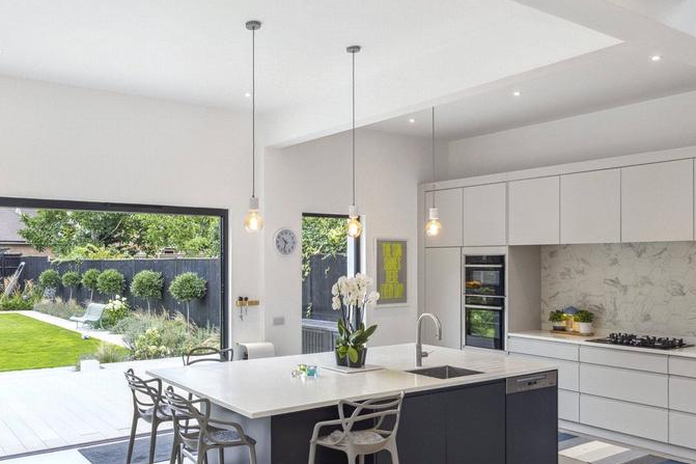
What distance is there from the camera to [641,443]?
520cm

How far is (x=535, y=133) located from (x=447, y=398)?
3773mm

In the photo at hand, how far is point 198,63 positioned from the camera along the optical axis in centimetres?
454

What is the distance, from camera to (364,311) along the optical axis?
6.78 m

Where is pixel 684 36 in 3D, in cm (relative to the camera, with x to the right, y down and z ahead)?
(160, -93, 322)

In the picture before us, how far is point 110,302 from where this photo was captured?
532cm

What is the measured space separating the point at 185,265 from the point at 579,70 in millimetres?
3630

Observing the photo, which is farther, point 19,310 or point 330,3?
point 19,310

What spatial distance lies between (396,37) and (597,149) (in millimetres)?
2772

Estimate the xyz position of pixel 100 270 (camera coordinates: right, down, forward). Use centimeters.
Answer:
(-215, 33, 525)

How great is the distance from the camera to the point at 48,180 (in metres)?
4.85

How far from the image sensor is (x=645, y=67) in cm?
481

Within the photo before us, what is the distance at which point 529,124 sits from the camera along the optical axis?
6.64m

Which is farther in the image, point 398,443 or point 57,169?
point 57,169

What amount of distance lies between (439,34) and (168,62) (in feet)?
6.25

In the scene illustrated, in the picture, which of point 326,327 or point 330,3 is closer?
point 330,3

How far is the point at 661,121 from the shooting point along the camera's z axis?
567cm

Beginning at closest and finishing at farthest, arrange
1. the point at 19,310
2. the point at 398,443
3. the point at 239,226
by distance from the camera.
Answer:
the point at 398,443, the point at 19,310, the point at 239,226

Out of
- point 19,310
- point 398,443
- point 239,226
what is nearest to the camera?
point 398,443

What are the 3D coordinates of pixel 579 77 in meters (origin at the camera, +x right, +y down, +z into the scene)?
(1.74, -1.17, 5.02)

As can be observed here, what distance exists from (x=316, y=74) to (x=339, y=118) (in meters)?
0.46

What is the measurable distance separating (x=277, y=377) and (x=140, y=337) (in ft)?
7.49

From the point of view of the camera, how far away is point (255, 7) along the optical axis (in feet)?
11.9
